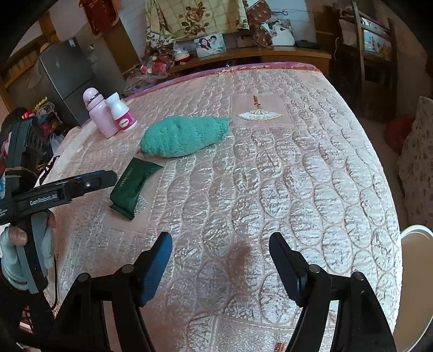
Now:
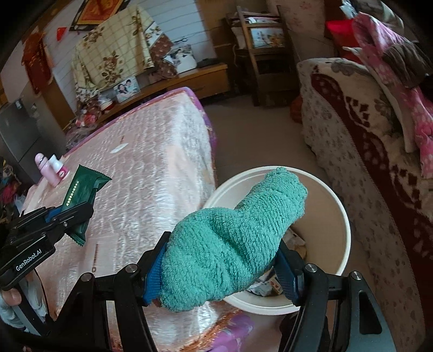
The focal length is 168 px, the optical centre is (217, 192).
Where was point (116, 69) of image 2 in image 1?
[201, 22]
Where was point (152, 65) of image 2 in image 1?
[247, 27]
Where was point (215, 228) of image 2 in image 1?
moved
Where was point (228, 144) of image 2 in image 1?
hidden
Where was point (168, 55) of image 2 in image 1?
[265, 23]
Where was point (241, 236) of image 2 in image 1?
moved
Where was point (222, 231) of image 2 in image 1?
moved
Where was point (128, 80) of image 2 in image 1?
[213, 36]
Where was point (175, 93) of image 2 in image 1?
[308, 68]
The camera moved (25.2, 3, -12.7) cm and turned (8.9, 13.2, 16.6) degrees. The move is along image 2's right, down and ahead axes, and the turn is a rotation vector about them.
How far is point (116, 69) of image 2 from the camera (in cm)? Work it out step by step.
In image 1: (201, 22)
Lens distortion: too large to triangulate
Depth ≈ 104.4 cm
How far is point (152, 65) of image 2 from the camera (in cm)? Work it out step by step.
In image 1: (247, 27)
Lens distortion: too large to triangulate
Depth ≈ 102.4 cm
